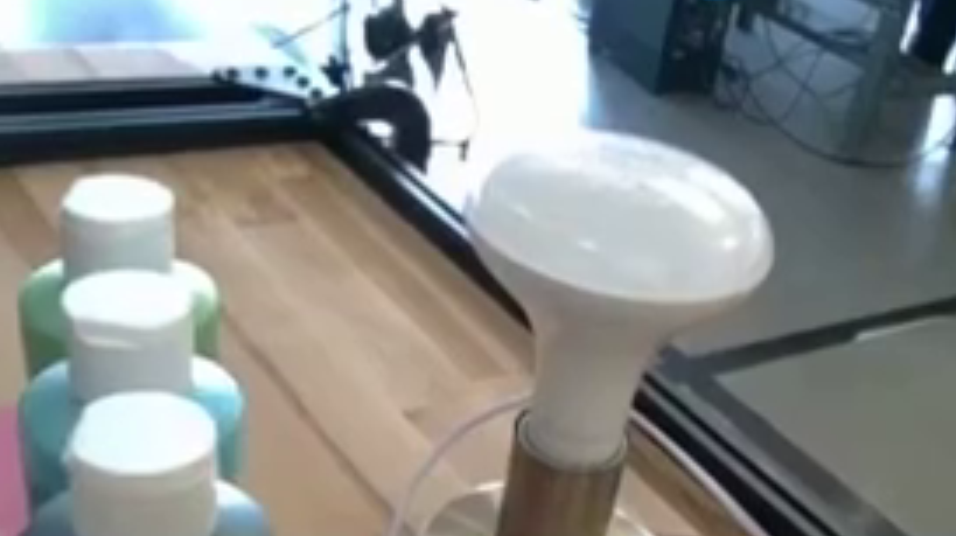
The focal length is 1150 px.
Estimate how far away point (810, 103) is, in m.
3.575
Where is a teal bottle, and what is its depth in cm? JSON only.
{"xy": [131, 352], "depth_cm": 24.2}
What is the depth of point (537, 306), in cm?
32.6
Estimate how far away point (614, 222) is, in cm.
32.7
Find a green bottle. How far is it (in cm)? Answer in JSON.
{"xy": [117, 211], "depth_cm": 27.8}
